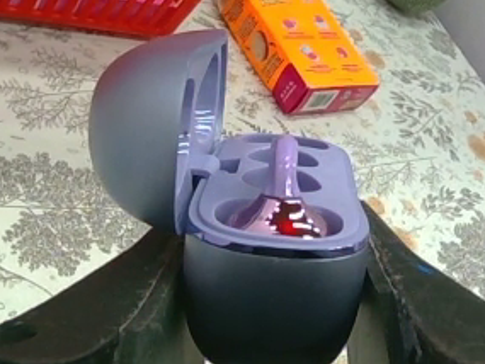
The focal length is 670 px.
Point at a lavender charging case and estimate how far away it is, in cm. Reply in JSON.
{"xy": [271, 300], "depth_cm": 8.8}
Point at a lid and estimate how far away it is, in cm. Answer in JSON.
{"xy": [157, 99], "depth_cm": 8.7}
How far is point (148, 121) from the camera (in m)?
0.087
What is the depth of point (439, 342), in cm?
7.2
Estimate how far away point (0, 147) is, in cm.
42.7
